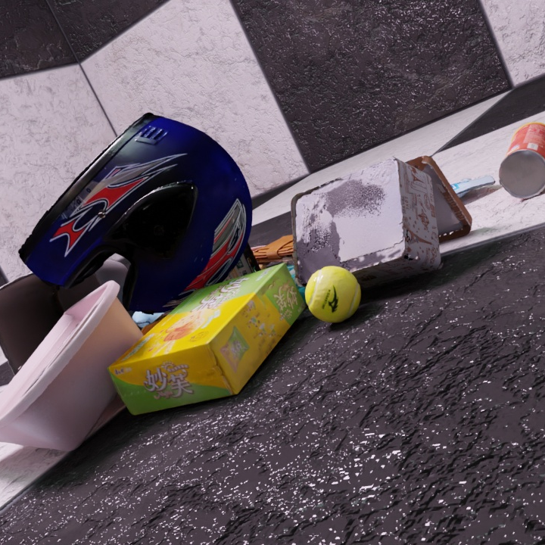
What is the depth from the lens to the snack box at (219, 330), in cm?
83.9
